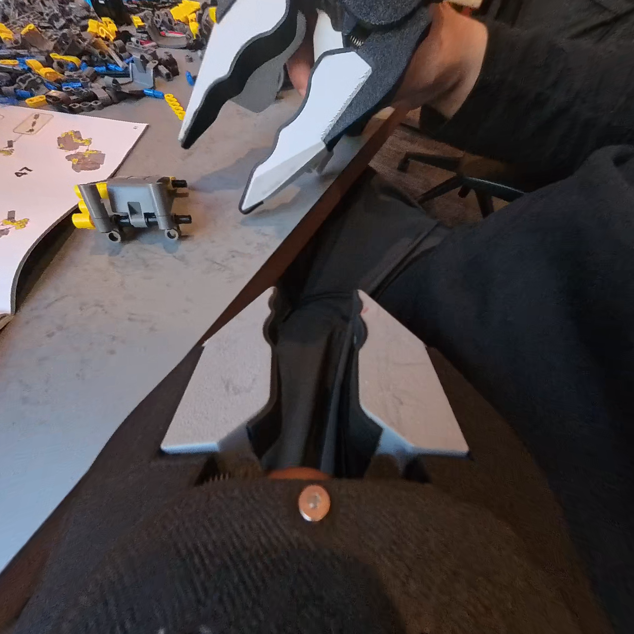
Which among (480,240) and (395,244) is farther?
(395,244)

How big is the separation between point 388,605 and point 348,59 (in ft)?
0.66

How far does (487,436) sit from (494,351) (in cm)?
8.3

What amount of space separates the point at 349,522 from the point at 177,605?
2.8 centimetres

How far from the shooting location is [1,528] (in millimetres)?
95

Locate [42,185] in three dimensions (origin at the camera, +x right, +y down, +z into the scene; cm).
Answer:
(-17.6, -8.4, 17.0)

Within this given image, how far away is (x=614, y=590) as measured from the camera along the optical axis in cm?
8.5

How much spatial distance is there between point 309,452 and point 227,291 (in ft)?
0.35

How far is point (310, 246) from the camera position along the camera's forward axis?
209 mm

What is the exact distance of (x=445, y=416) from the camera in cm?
7.0

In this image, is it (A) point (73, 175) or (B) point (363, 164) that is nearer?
(A) point (73, 175)

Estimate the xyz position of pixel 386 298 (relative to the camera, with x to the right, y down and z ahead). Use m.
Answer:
(0.051, -0.014, 0.196)

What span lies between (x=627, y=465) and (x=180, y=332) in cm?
18.8

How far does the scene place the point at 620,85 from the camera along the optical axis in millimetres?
200

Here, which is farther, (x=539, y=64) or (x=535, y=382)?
(x=539, y=64)

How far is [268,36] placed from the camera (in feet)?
0.47

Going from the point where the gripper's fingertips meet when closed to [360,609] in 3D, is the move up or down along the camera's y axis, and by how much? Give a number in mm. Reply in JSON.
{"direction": "down", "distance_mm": 57}

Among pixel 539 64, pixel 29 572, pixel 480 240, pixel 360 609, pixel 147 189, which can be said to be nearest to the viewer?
pixel 360 609

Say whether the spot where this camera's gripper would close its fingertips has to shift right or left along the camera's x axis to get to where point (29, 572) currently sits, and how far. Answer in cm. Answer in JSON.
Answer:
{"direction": "left", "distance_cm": 10.2}

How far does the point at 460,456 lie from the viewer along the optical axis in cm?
6.1

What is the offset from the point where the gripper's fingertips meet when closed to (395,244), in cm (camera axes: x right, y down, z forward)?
(6.6, -4.6, 6.9)

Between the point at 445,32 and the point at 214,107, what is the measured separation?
0.15 metres

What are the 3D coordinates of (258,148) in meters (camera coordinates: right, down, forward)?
(-0.048, -0.140, 0.220)

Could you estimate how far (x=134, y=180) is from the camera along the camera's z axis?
0.495 feet

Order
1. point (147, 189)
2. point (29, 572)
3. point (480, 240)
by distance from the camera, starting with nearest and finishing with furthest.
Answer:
point (29, 572), point (147, 189), point (480, 240)

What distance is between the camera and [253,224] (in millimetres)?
179

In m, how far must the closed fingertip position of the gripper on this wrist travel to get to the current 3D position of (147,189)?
0.11
